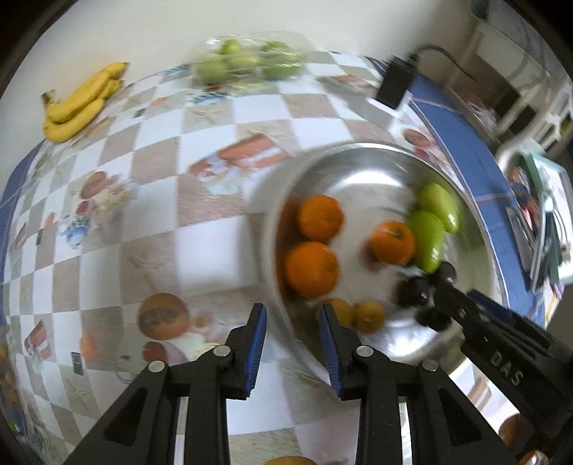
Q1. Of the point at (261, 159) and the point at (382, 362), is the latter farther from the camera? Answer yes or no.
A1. no

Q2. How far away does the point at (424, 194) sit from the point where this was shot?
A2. ~189 mm

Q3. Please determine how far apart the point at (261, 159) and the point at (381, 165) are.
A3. ~125 mm

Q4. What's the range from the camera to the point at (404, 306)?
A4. ~177 mm

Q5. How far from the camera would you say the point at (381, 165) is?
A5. ~204 mm

